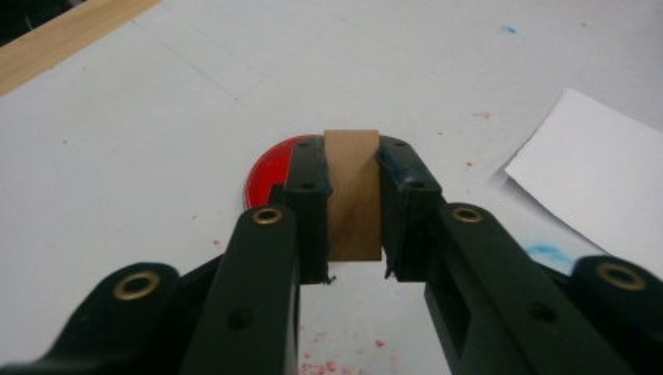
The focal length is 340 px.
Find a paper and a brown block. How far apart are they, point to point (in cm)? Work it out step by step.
Paper: at (594, 177), depth ≈ 21.1 cm
Brown block: at (352, 194), depth ≈ 10.3 cm
Gap across the image ≈ 15.9 cm
Depth gap = 21.1 - 10.3 = 10.8 cm
Total distance = sqrt(gap across the image^2 + depth gap^2) = sqrt(15.9^2 + 10.8^2) = 19.2 cm
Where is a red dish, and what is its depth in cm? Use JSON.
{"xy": [269, 171], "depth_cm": 21.1}
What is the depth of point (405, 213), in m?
0.084
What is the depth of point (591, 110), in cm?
23.5
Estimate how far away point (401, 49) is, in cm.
27.4
